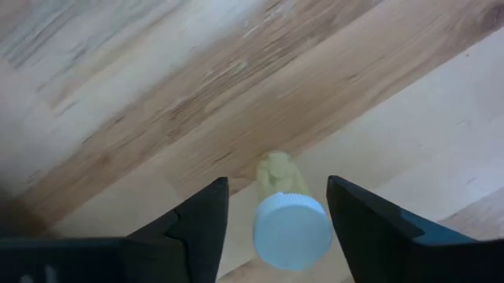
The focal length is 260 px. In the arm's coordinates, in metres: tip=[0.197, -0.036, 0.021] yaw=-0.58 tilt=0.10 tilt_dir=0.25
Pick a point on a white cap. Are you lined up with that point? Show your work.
White cap: pixel (293, 230)
Going straight down, the gripper lands at: (278, 188)
Offset right in the picture ~ 0.001 m
Offset up in the picture ~ -0.002 m
Picture right, in the arm's axes = (cos(yaw), sin(yaw)) = (cos(-0.58), sin(-0.58)) = (0.836, -0.548)
Picture up, in the arm's axes = (-sin(yaw), cos(yaw)) = (0.548, 0.836)
Move = offset right * picture right + offset up * picture up = 0.001 * (0.836, -0.548) + (-0.002) * (0.548, 0.836) = (0.000, -0.002) m
New position = tip + move = (0.197, -0.036) + (0.000, -0.002) = (0.197, -0.038) m
Distance to move = sqrt(0.000**2 + (-0.002)**2) = 0.002 m
Lined up (within 0.02 m)? 0.002 < 0.02, so yes
